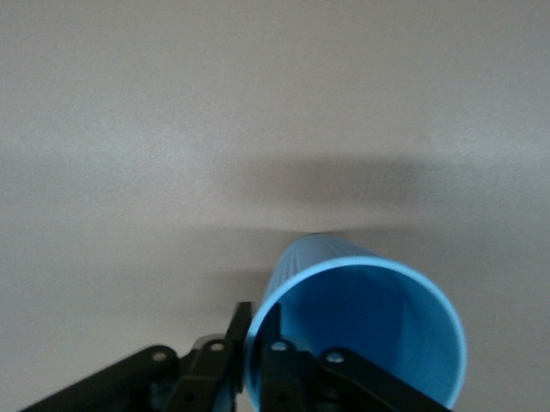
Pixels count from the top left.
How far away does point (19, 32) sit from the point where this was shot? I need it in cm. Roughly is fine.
The camera is 20 centimetres from point (19, 32).
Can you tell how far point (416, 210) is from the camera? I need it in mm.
Point (416, 210) sits about 214 millimetres away.
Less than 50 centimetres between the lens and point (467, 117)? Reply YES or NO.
YES
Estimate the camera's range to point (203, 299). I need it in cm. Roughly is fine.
It's roughly 22 centimetres from the lens.
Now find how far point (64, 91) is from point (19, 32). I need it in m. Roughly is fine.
Around 0.04 metres.
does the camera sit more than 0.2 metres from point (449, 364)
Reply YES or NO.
NO
